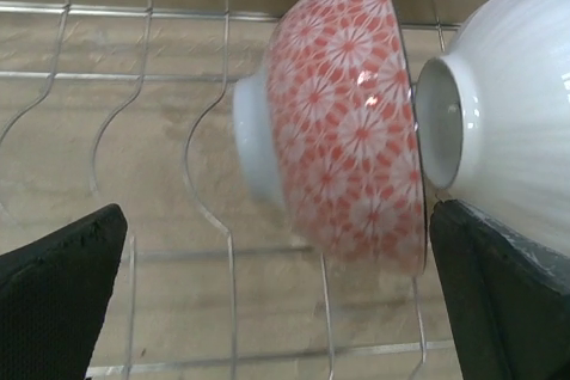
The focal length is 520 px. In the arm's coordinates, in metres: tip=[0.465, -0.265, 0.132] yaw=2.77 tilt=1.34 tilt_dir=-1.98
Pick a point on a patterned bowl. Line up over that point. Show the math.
Patterned bowl: at (322, 106)
Spot straight below the gripper: (256, 294)
Offset right in the picture ≈ 0.007 m
Offset up in the picture ≈ 0.028 m
Picture right, in the arm's axes = (cos(yaw), sin(yaw)) = (cos(2.77), sin(2.77)) = (-0.932, 0.363)
Picture up, in the arm's axes = (-sin(yaw), cos(yaw)) = (-0.363, -0.932)
Move = offset right × picture right + offset up × picture up = 0.007 × (-0.932, 0.363) + 0.028 × (-0.363, -0.932) = (-0.017, -0.024) m
New position = tip + move = (0.465, -0.265) + (-0.017, -0.024) = (0.448, -0.289) m
Length of the move = √((-0.017)² + (-0.024)²) = 0.029 m
Lined up to begin with (within 0.02 m)? 0.029 ≥ 0.02, so no
